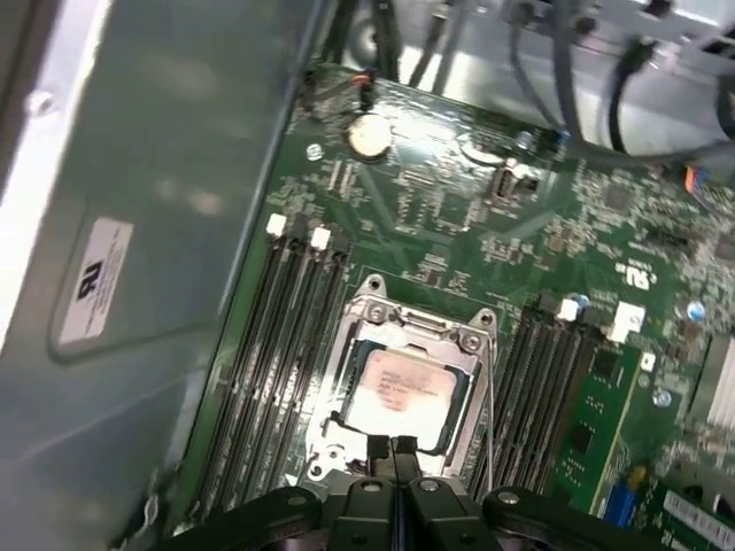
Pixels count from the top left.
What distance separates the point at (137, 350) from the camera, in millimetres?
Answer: Roughly 141 millimetres.
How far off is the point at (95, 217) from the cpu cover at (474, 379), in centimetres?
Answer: That's roughly 17.2 centimetres.
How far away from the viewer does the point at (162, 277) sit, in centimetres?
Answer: Maybe 14.3 centimetres.
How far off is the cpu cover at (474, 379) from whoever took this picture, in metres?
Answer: The camera is 0.215 metres from the cpu cover at (474, 379).
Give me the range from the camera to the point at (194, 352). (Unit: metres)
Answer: Approximately 0.196 metres.
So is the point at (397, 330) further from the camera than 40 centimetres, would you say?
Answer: Nope.
